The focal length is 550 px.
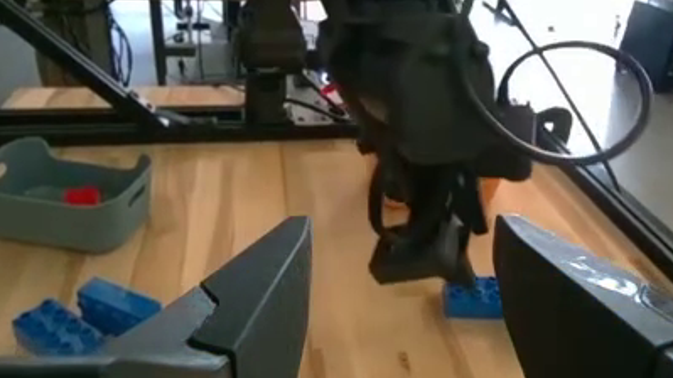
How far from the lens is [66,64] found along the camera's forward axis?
62.1cm

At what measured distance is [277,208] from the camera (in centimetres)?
58.4

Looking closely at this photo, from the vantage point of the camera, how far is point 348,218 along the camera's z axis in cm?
57.4

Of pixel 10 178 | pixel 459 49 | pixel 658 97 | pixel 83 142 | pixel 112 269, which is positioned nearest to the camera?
pixel 459 49

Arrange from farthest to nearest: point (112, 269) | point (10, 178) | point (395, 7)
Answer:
point (10, 178)
point (112, 269)
point (395, 7)

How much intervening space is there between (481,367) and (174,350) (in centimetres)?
39.8

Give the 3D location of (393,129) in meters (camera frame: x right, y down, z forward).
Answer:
(0.030, -0.031, 0.283)

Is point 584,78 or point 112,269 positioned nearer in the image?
point 112,269

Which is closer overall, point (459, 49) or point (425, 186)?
point (459, 49)

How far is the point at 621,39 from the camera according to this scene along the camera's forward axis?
10.931 ft

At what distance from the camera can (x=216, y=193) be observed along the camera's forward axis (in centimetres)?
60.4

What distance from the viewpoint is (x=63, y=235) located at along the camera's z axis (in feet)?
1.64

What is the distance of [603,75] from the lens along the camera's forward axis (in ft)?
10.61

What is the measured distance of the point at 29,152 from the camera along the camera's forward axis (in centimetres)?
56.1

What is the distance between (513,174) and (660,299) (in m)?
0.28

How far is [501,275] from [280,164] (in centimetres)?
57.0

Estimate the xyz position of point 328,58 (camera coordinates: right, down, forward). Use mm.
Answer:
(-5, -83, 346)

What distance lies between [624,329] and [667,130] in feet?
10.18

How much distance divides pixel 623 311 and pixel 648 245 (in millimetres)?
548

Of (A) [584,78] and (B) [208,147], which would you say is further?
(A) [584,78]

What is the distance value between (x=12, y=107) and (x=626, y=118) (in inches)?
107.93

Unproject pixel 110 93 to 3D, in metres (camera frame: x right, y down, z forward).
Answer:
(-0.265, -0.113, 0.655)

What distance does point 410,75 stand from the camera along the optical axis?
27.1 cm
